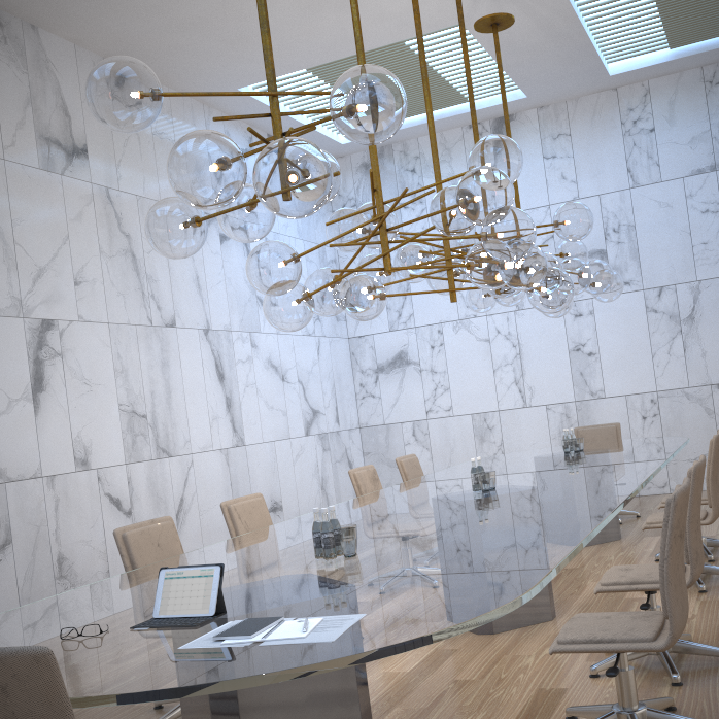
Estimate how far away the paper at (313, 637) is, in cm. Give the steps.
Edges: (261, 645), (353, 625)
Actual span ≈ 26.2 cm
Span in the image = √((353 - 261)² + (645 - 625)²) = 94 px
Focal length ≈ 910 px
Depth = focal length · actual span / span in the image = 910 · 26.2 / 94 = 253.6 cm
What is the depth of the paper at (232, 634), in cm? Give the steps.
Edges: (180, 647), (279, 624)
Actual span ≈ 29.2 cm
Span in the image = √((279 - 180)² + (647 - 624)²) = 102 px
Depth = focal length · actual span / span in the image = 910 · 29.2 / 102 = 260.5 cm
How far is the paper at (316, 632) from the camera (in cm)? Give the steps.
Edges: (260, 644), (364, 616)
Actual span ≈ 30.0 cm
Span in the image = √((364 - 260)² + (644 - 616)²) = 108 px
Depth = focal length · actual span / span in the image = 910 · 30.0 / 108 = 252.8 cm
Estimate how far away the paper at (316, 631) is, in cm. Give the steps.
Edges: (260, 644), (364, 616)
Actual span ≈ 30.1 cm
Span in the image = √((364 - 260)² + (644 - 616)²) = 108 px
Depth = focal length · actual span / span in the image = 910 · 30.1 / 108 = 253.6 cm
